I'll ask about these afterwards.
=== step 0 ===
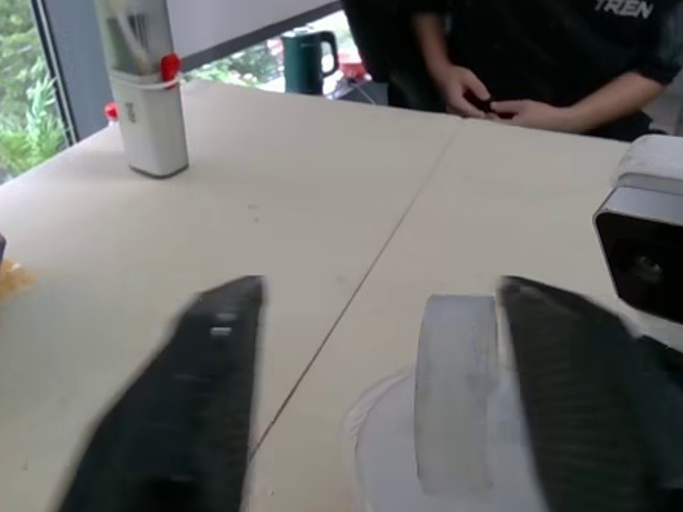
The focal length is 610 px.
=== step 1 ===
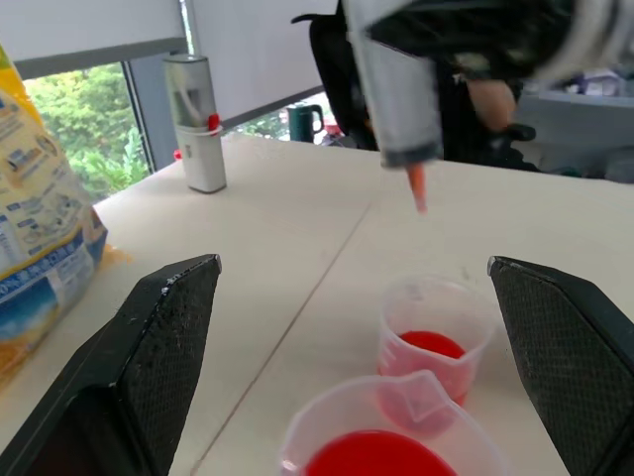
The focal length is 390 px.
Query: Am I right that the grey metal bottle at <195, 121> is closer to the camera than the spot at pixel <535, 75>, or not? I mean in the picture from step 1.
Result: no
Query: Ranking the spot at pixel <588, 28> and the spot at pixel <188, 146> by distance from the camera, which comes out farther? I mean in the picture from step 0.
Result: From the camera's viewpoint, the farther of the spot at pixel <588, 28> and the spot at pixel <188, 146> is the spot at pixel <588, 28>.
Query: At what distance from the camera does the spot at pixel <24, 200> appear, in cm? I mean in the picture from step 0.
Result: The distance from the camera to the spot at pixel <24, 200> comes out to 52.0 cm.
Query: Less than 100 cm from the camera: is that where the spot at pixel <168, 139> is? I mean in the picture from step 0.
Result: yes
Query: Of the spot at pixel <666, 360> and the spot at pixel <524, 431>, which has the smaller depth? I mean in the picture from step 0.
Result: Of the spot at pixel <666, 360> and the spot at pixel <524, 431>, the camera is closer to the spot at pixel <524, 431>.
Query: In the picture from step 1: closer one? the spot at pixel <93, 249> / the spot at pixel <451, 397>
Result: Of the spot at pixel <93, 249> and the spot at pixel <451, 397>, the one in front from the camera's view is the spot at pixel <451, 397>.
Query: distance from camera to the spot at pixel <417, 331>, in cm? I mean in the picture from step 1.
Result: Relative to the camera, the spot at pixel <417, 331> sits at a depth of 29.8 cm.
